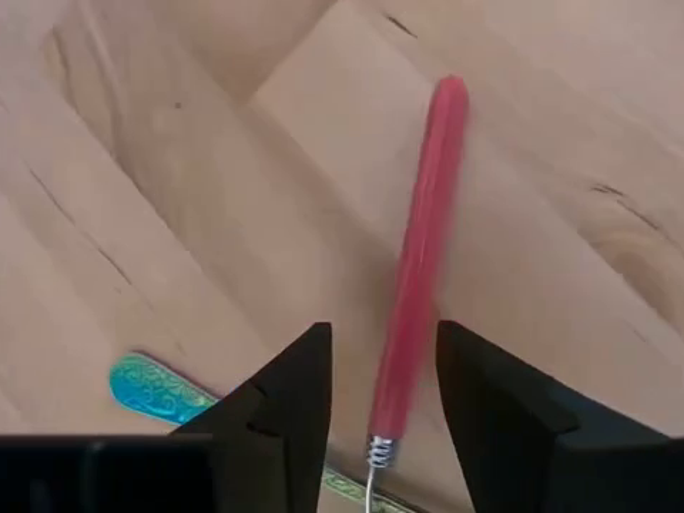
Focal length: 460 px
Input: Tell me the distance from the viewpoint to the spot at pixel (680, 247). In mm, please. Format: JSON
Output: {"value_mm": 113}
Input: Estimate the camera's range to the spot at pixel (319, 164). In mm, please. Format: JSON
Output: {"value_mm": 140}
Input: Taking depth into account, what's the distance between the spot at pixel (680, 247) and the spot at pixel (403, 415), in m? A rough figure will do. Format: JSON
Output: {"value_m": 0.08}
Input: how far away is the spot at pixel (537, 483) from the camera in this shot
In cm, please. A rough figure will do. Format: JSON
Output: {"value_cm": 6}
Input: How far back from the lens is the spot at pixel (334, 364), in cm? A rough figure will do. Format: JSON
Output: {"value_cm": 14}
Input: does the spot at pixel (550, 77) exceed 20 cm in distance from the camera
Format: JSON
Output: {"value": false}
